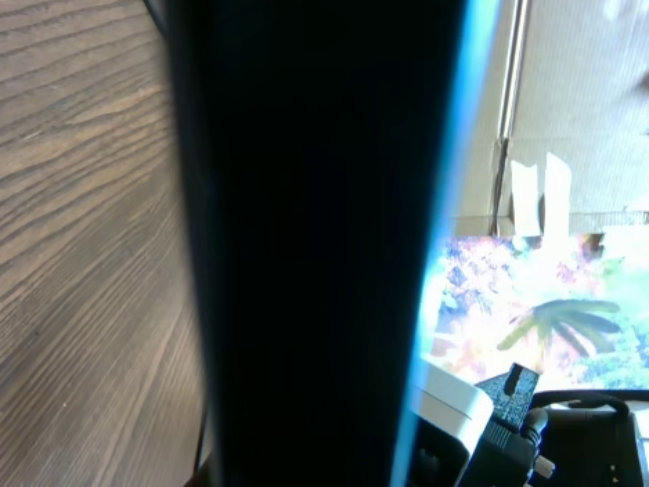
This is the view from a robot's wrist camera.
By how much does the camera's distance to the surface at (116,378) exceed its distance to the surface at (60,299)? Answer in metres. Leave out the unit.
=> 0.048
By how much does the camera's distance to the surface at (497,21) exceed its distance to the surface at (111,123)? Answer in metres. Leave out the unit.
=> 0.551
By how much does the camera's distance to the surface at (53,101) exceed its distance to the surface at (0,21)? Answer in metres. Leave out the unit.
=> 0.031
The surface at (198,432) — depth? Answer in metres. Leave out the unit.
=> 0.381
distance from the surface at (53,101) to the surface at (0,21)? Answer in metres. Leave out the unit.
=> 0.038
